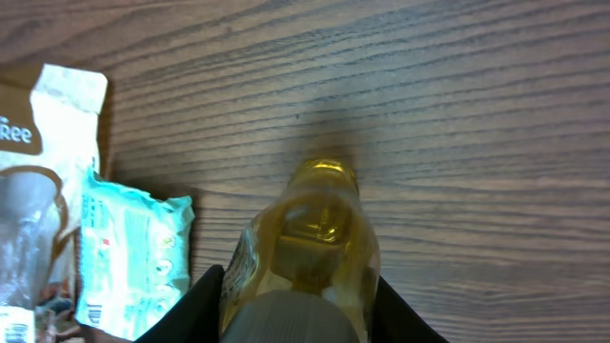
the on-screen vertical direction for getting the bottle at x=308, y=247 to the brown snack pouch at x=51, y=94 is up
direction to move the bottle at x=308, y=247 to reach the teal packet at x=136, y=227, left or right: left
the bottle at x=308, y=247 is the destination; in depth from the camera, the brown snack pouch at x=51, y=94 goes closer
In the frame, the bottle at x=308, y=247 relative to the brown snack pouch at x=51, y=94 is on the right.
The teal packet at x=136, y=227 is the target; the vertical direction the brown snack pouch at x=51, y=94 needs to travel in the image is down.
